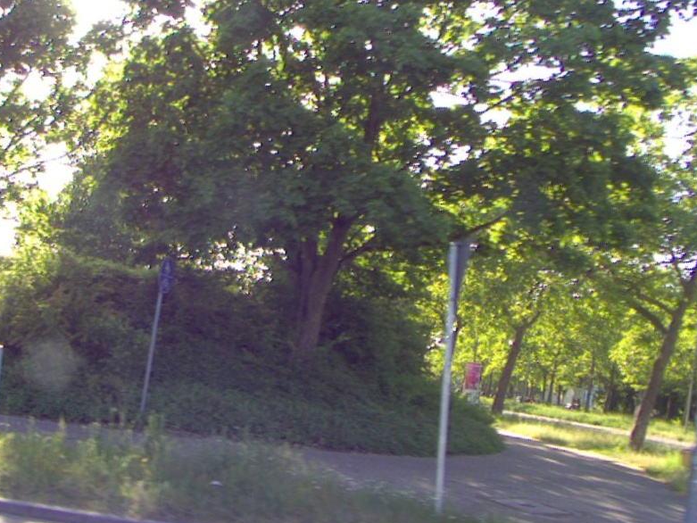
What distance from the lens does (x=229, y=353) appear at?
1786cm

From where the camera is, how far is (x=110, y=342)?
54.0 ft

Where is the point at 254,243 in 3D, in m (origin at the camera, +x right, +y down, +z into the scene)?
(-1.67, -0.31, 15.84)

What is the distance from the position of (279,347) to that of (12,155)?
23.7 feet

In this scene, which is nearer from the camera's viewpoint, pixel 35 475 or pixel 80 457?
pixel 35 475

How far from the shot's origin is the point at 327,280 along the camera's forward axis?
18940mm

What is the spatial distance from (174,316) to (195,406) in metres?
4.60

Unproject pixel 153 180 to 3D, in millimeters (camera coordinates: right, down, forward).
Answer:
(-3417, -1389, 15408)

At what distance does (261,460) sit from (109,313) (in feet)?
22.6

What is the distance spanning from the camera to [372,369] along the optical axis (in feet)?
70.0

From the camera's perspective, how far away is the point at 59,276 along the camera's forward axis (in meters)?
17.4

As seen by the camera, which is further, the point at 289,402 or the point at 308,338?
the point at 308,338

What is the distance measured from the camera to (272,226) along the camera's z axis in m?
16.2

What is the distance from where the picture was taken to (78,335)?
15.7 m

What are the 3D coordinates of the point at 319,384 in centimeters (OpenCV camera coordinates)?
(-61, 248, 1879)

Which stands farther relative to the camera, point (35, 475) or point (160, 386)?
point (160, 386)

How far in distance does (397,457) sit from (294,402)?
215 cm

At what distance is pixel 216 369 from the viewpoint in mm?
17347

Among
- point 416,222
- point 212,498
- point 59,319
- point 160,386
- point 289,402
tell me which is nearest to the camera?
point 212,498

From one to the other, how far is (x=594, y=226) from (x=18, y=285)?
9.97 meters

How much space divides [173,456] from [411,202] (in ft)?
17.7

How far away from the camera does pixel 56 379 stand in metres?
15.1

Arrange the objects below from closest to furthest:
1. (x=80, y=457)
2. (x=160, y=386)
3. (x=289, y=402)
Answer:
(x=80, y=457), (x=160, y=386), (x=289, y=402)
